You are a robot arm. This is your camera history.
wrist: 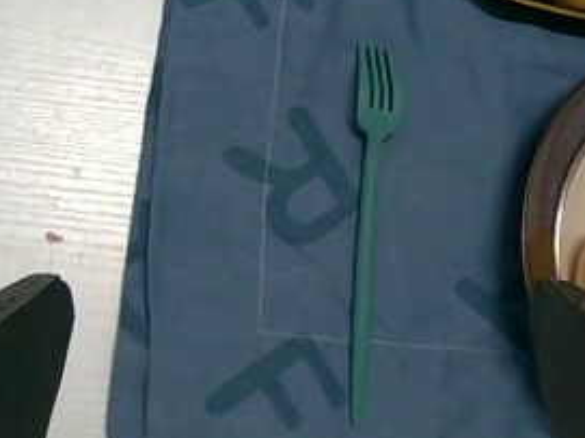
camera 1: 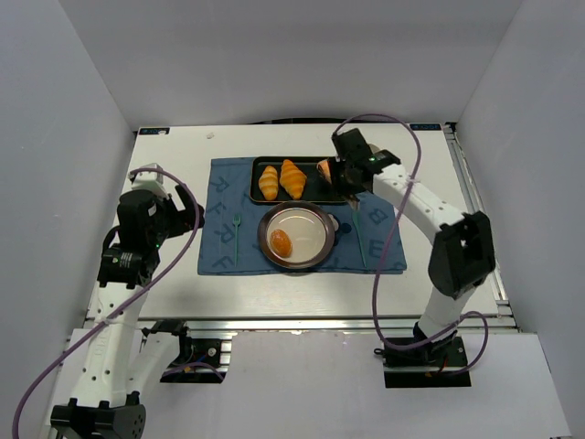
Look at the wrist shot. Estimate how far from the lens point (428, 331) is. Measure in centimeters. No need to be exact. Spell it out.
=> forty centimetres
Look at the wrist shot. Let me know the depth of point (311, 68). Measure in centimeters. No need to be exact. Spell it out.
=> forty centimetres
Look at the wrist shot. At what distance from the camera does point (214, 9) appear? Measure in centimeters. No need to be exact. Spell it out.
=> thirty-nine centimetres
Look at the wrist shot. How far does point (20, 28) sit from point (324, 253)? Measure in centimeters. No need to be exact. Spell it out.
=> seventeen centimetres
